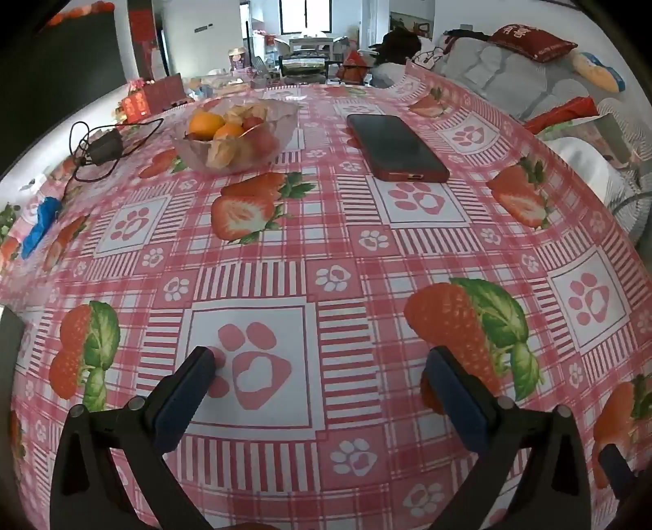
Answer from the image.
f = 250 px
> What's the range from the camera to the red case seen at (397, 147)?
20.8 cm
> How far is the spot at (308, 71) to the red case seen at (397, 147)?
67.7 cm
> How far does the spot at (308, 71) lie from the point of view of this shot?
60.4 cm
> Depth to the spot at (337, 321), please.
12.6 cm
